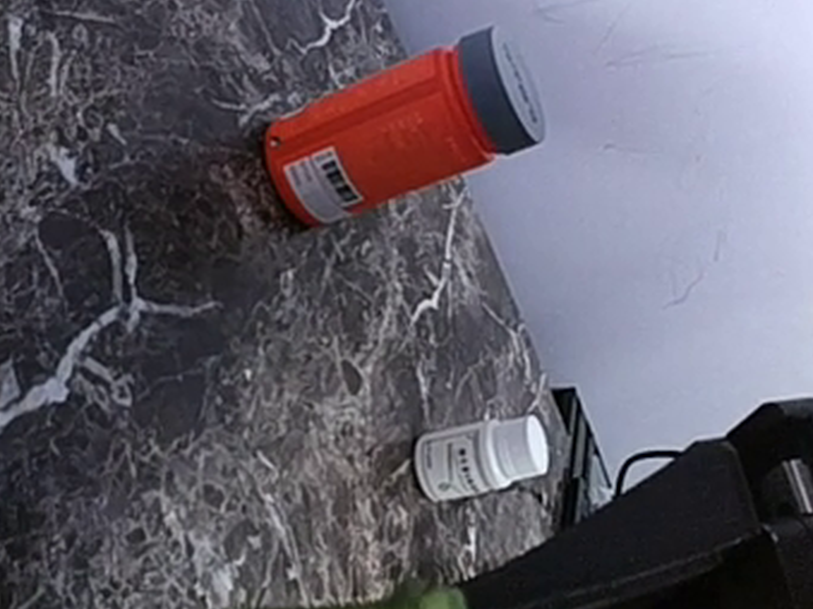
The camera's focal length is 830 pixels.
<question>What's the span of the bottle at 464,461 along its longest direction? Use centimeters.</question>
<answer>6.4 centimetres</answer>
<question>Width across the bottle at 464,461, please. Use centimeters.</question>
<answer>3.1 centimetres</answer>
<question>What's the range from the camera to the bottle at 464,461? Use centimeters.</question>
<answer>37.6 centimetres</answer>
